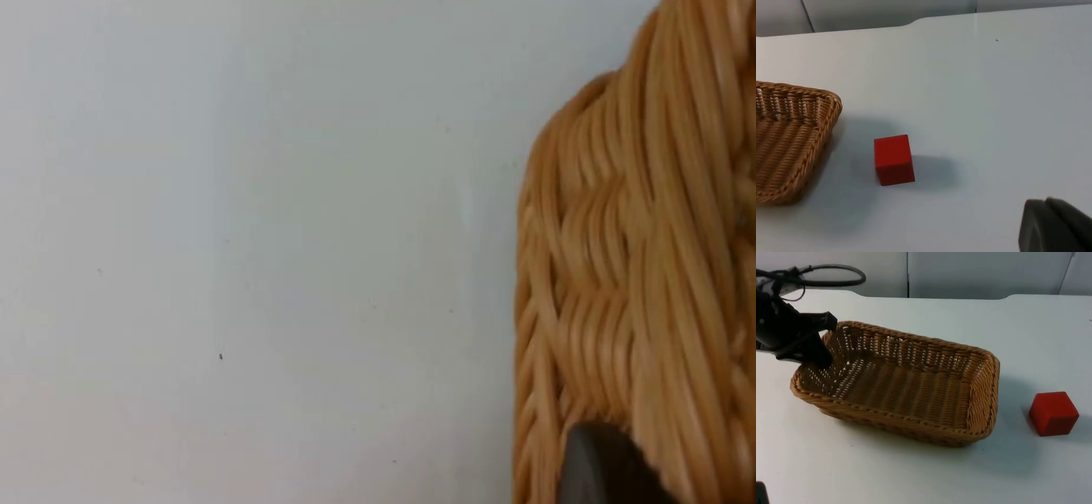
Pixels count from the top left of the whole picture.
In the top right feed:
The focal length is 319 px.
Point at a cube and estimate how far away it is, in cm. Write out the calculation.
Pixel: (893, 159)
Edge pixels: (889, 136), (896, 184)
Size in pixels = sqrt((896 - 889)^2 + (184 - 136)^2) = 49 px
True size ≈ 6.7 cm
Distance from the camera = focal length * true size / size in pixels = 319 * 6.7 / 49 = 43.6 cm
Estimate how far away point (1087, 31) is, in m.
0.664
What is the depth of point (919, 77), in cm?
61.4
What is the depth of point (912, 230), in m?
0.406
